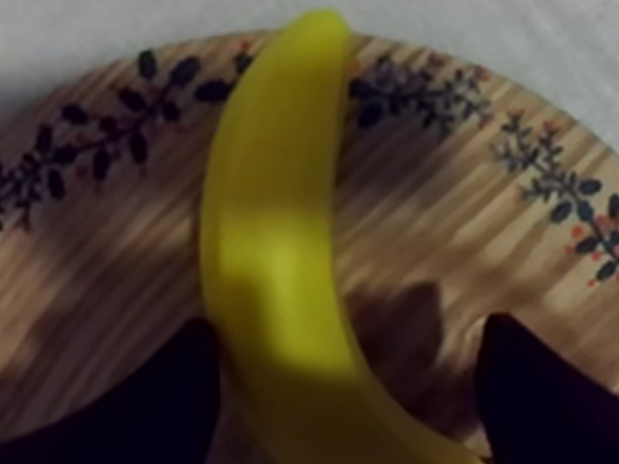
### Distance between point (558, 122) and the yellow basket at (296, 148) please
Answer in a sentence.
I can't spot any yellow basket.

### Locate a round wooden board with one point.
(30, 286)

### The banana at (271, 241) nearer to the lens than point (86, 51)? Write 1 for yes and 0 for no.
1

